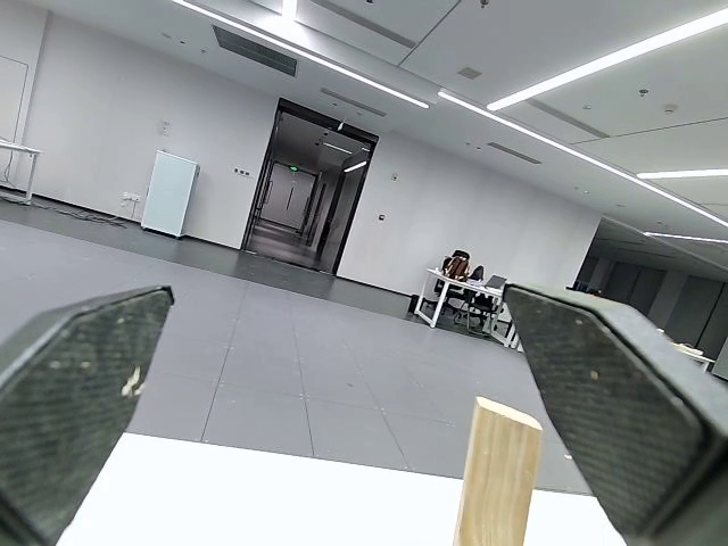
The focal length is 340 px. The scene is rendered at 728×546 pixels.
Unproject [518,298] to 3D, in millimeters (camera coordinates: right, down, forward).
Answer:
(40, 4, 87)

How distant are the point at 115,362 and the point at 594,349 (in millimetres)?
94

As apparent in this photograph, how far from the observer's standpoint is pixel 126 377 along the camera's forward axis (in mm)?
77

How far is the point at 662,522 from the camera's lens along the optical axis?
0.05 metres

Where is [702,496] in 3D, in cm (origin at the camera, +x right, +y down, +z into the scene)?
(4.6, 2.8, 4.5)

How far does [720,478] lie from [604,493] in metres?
0.02

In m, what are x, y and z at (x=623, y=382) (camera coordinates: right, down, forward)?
(0.043, 0.016, 0.056)

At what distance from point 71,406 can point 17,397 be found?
1.0 cm

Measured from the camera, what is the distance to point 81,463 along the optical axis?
60mm

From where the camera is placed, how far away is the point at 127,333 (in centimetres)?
7.6

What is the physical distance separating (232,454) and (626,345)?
42.7 centimetres

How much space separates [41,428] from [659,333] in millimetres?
102

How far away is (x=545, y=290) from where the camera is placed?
79mm

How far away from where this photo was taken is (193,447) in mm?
387

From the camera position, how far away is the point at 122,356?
7.5 centimetres

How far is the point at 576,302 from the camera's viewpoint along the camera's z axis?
6.8cm

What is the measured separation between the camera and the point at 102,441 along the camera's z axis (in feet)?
0.22

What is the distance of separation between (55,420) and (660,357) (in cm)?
9.6
